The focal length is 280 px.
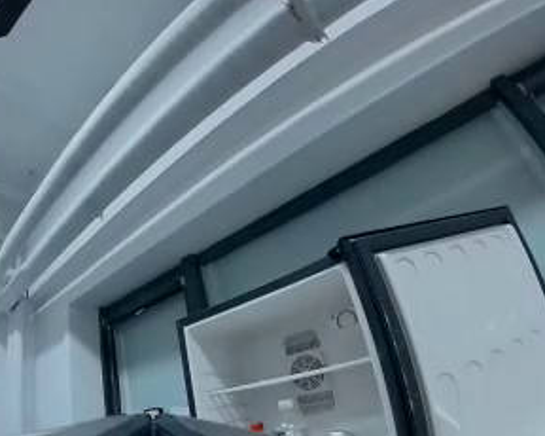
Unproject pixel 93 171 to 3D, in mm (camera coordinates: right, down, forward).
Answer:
(-780, -245, 1132)

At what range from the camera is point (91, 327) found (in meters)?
1.593

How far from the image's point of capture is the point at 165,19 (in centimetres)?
175.1

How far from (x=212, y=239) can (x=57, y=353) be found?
136.5 centimetres

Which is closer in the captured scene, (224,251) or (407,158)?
(407,158)

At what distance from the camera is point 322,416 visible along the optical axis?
58.8 cm

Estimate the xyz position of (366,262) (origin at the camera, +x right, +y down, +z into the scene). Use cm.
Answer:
(14.0, 6.2, 44.3)

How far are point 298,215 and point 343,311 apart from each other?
0.762 metres

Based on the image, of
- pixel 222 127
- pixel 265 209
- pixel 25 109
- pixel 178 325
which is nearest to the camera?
pixel 178 325

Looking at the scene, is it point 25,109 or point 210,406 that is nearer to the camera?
point 210,406

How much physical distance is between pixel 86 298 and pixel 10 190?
1690 mm

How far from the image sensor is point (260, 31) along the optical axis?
91.8 centimetres

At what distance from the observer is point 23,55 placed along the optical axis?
1.432 m

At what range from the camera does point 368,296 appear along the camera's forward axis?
42.6cm

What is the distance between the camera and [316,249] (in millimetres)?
1307

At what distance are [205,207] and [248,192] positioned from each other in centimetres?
19.8

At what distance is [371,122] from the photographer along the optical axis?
1.125 m
